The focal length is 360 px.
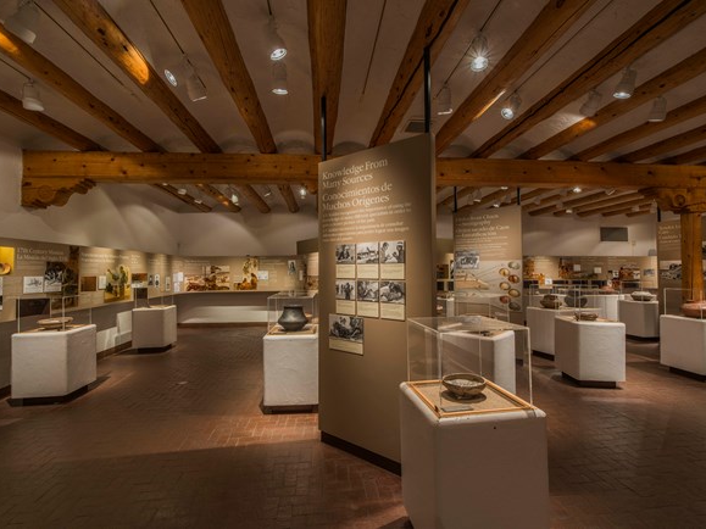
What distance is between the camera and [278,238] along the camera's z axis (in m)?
10.5

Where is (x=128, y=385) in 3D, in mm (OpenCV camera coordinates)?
(-3173, 1715, 5073)

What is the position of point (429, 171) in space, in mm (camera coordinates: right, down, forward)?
(576, -700, 2702)

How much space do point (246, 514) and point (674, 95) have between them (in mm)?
5779

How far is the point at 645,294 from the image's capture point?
8.06m

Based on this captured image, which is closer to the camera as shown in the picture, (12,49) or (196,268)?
(12,49)

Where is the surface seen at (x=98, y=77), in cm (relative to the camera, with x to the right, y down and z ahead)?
(-259, -191, 365)

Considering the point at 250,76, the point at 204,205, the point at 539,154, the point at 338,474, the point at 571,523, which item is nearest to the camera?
the point at 571,523

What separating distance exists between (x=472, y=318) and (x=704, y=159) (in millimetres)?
6394

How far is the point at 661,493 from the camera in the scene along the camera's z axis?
2.53 m

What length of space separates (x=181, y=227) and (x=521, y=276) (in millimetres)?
8903

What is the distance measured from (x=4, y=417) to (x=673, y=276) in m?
11.6

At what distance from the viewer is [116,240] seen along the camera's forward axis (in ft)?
23.9

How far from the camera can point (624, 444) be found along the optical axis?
3253 mm

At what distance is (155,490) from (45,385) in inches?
113

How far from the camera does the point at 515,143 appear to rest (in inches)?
222

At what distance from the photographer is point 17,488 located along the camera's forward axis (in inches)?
104

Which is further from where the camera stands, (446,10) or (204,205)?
(204,205)

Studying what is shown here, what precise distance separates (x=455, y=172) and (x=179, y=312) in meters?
8.45

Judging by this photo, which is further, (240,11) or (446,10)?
(240,11)

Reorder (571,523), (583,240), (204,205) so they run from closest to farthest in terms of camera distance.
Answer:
1. (571,523)
2. (204,205)
3. (583,240)

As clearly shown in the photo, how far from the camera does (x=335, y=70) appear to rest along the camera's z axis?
10.1 feet

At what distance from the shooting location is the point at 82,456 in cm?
311
